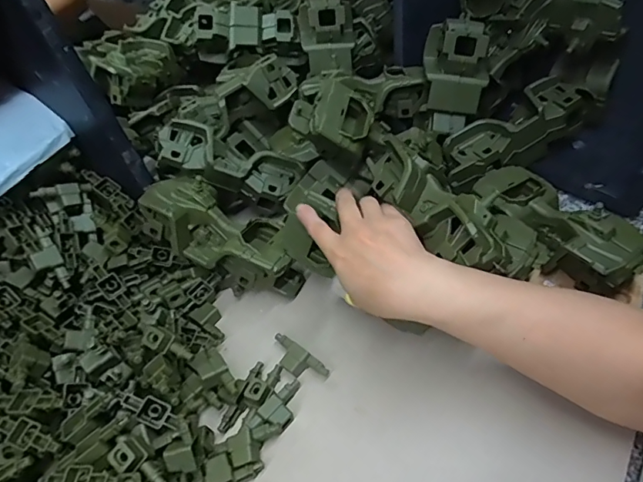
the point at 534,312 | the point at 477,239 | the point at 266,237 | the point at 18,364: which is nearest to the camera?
the point at 534,312

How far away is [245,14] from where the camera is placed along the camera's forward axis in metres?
0.69

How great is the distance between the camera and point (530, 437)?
36.7cm

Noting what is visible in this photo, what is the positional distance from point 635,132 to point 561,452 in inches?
16.62

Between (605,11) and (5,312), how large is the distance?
0.68 m

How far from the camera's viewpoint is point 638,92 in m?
0.57

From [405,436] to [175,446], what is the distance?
0.615 feet

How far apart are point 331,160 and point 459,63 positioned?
0.18m

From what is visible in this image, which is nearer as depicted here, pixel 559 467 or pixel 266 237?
pixel 559 467

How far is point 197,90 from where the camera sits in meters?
0.71

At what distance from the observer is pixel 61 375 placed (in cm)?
43.5

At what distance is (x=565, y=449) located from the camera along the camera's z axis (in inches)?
14.13

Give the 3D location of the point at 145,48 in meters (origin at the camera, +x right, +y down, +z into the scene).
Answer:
(-0.271, -0.298, 0.734)

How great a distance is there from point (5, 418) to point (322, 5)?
0.57 metres

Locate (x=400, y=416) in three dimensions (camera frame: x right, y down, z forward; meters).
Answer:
(0.069, 0.152, 0.399)

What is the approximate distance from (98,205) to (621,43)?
0.62m

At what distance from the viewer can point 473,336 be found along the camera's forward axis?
1.099ft

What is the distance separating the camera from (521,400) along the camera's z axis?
1.274ft

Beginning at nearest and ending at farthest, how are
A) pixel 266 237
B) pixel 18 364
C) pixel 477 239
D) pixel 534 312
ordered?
1. pixel 534 312
2. pixel 477 239
3. pixel 18 364
4. pixel 266 237

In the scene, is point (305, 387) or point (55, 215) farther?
point (55, 215)

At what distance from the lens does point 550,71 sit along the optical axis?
0.57m

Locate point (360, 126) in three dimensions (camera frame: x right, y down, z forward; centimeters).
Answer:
(4.5, -13.2, 53.1)
